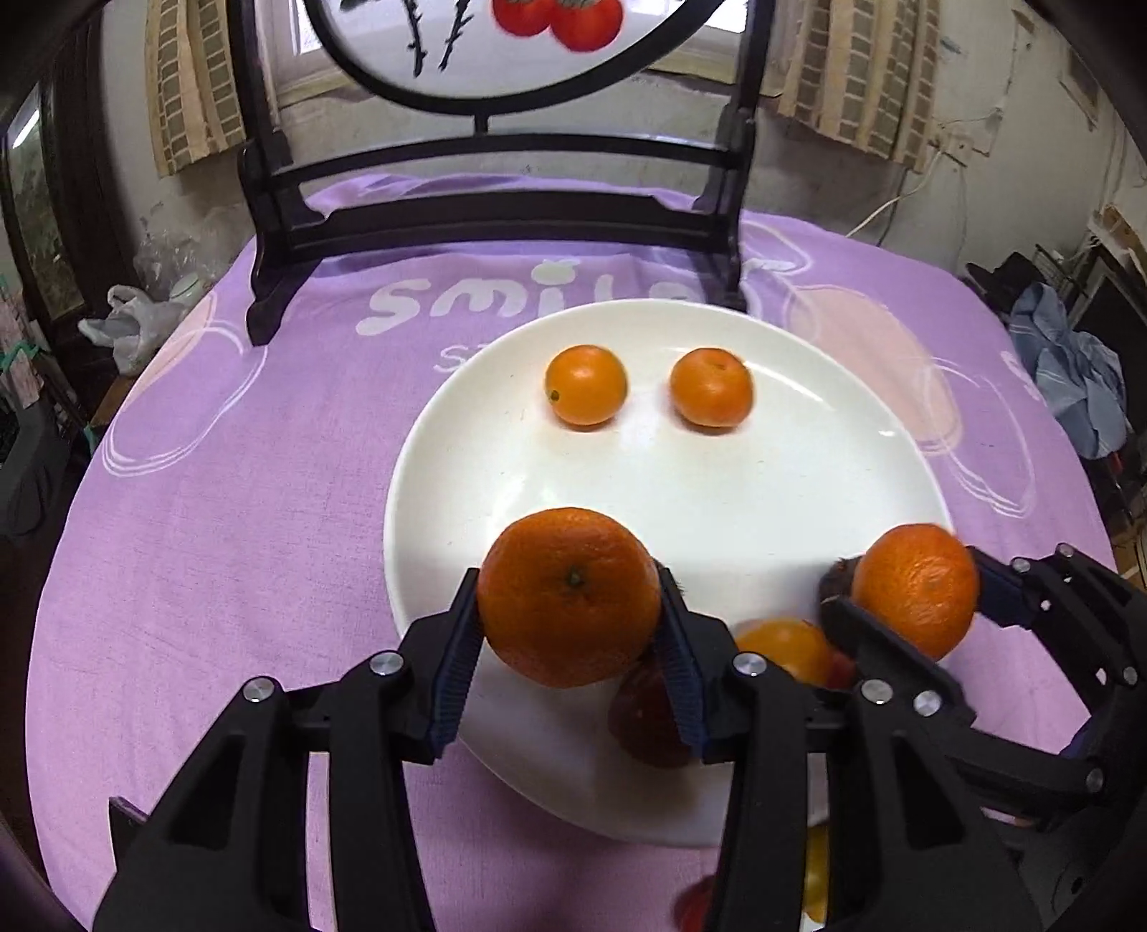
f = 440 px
gripper opening for the orange tomato near column 587, row 386 (cm): 3.8
